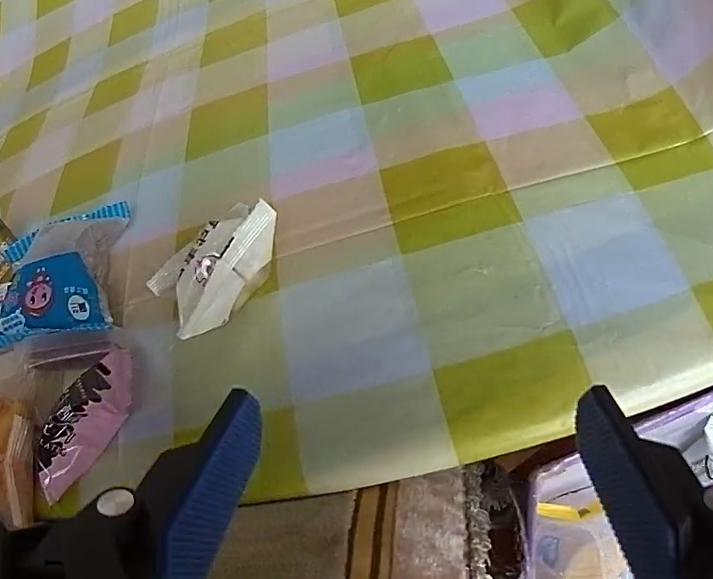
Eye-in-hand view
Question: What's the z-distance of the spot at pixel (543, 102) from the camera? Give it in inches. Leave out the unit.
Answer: 10.1

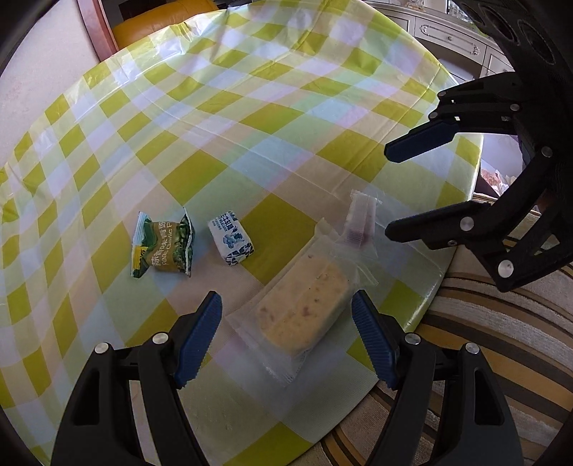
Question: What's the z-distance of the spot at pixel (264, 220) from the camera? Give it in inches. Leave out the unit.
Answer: 6.3

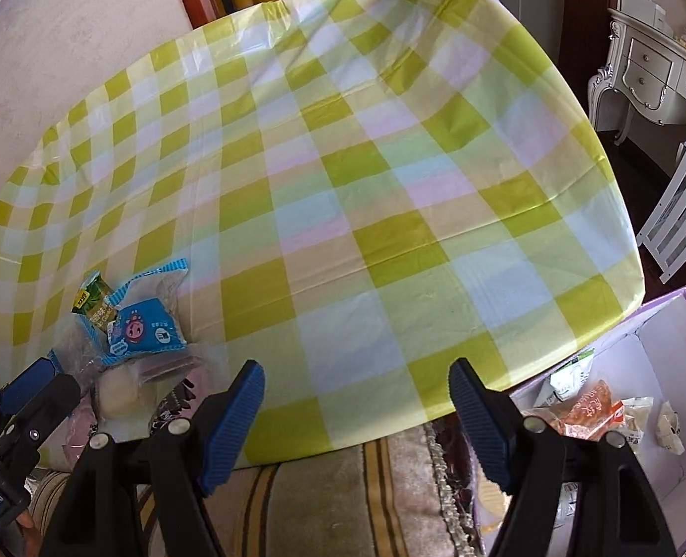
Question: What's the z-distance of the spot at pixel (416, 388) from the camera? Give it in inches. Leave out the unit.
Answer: 6.5

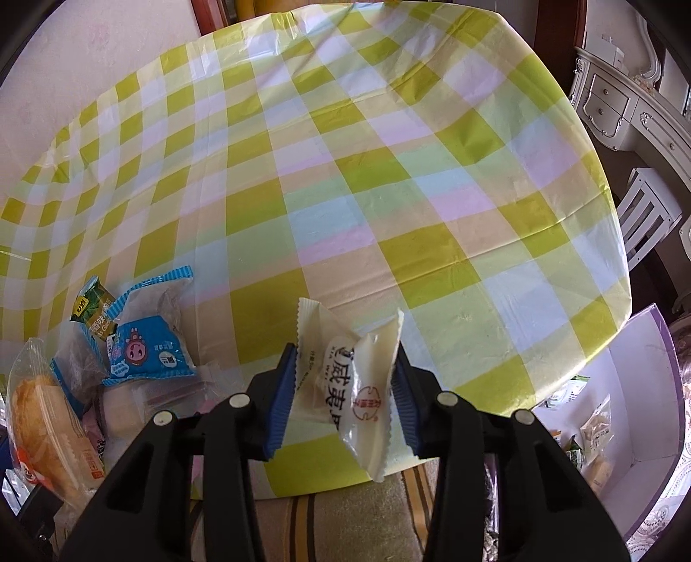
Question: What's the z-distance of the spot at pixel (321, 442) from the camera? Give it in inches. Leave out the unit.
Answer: 5.1

